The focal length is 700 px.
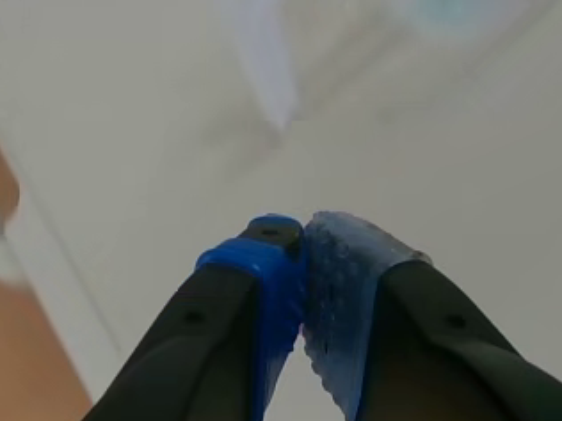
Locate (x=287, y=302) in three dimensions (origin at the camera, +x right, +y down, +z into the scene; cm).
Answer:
(0.1, 1.7, 12.6)

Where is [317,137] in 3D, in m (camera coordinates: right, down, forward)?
(0.014, -0.028, 0.270)

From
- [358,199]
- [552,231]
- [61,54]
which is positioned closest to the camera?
[552,231]

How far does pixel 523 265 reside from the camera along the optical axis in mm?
234

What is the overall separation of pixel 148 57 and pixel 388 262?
21.9 centimetres

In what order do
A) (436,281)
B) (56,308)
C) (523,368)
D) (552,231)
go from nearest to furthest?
(523,368) → (436,281) → (552,231) → (56,308)

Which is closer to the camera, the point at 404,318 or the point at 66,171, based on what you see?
the point at 404,318

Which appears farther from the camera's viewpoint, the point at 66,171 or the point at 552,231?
the point at 66,171

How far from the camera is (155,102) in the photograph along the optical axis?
0.297 meters

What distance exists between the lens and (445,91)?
25.9 cm

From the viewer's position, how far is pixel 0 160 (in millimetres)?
316

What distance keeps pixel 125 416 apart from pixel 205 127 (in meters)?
0.217

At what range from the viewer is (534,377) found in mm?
85

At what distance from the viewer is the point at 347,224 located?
0.131 meters

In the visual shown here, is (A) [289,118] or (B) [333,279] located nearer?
(B) [333,279]

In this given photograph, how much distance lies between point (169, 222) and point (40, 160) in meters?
0.074

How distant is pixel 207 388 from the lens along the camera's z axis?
0.283 ft

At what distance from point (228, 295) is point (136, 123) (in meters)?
0.206

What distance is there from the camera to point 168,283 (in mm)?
271

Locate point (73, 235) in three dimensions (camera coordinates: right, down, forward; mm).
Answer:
(-87, 11, 290)

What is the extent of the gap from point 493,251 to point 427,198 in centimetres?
2.9

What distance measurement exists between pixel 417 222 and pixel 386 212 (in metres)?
0.011

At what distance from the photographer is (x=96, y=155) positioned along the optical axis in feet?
0.979
